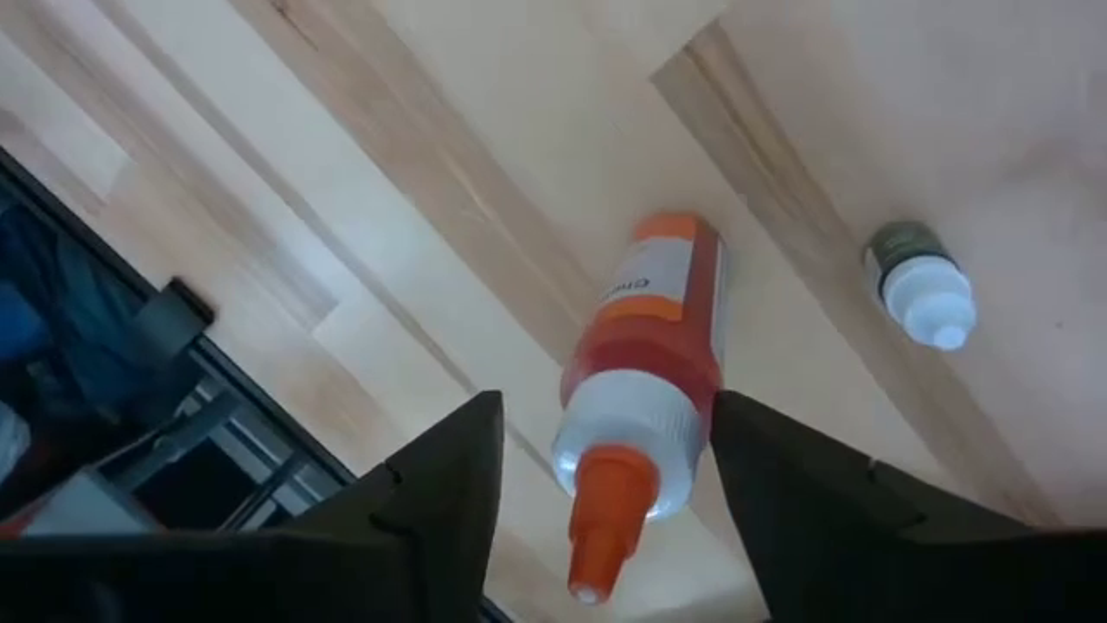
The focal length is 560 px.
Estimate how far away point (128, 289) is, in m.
0.267
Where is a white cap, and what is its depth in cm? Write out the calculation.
Position in the image: (915, 288)
Opposite edges: (898, 266), (966, 334)
Size in the image = √((966 - 898)² + (334 - 266)²) = 96 px
Physical size ≈ 2.3 cm
Distance from the camera = focal length · physical size / size in the image = 560 · 2.3 / 96 = 13.4 cm
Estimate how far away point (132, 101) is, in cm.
21.4
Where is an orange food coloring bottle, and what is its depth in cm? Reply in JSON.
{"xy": [644, 374], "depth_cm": 9.9}
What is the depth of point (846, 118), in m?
0.150
